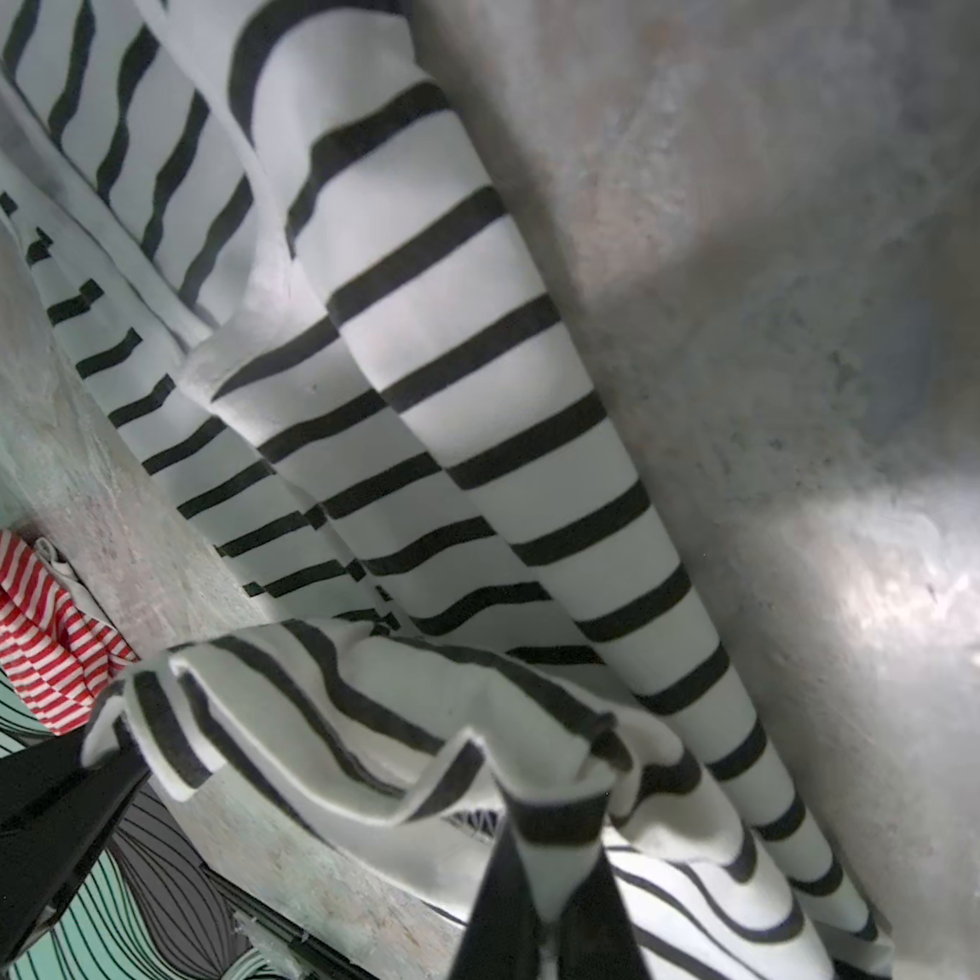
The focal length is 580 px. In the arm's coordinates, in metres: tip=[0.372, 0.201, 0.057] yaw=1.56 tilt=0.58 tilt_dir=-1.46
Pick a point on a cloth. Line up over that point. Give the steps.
Cloth: at (58, 649)
Going straight down, the gripper lands at: (657, 637)
Offset right in the image ~ -0.380 m
Offset up in the image ~ -0.175 m
Image right, in the arm's axes = (cos(yaw), sin(yaw)) = (cos(1.56), sin(1.56)) = (0.011, 1.000)
Image up, in the arm's axes = (-sin(yaw), cos(yaw)) = (-1.000, 0.011)
Move = offset right * image right + offset up * image up = -0.380 * (0.011, 1.000) + (-0.175) * (-1.000, 0.011) = (0.171, -0.382) m
Target = tip + move = (0.372, 0.201) + (0.171, -0.382) = (0.543, -0.181) m
Distance to move = sqrt(0.171**2 + (-0.382)**2) = 0.419 m
Lined up before moving (within 0.02 m)? 0.419 >= 0.02, so no
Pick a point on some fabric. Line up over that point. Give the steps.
Fabric: at (279, 348)
Going straight down, the gripper lands at: (657, 637)
Offset right in the image ~ -0.087 m
Offset up in the image ~ 0.053 m
Image right, in the arm's axes = (cos(yaw), sin(yaw)) = (cos(1.56), sin(1.56)) = (0.011, 1.000)
Image up, in the arm's axes = (-sin(yaw), cos(yaw)) = (-1.000, 0.011)
Move = offset right * image right + offset up * image up = -0.087 * (0.011, 1.000) + 0.053 * (-1.000, 0.011) = (-0.054, -0.086) m
Target = tip + move = (0.372, 0.201) + (-0.054, -0.086) = (0.318, 0.115) m
Distance to move = sqrt((-0.054)**2 + (-0.086)**2) = 0.102 m
Lined up before moving (within 0.02 m)? 0.102 >= 0.02, so no
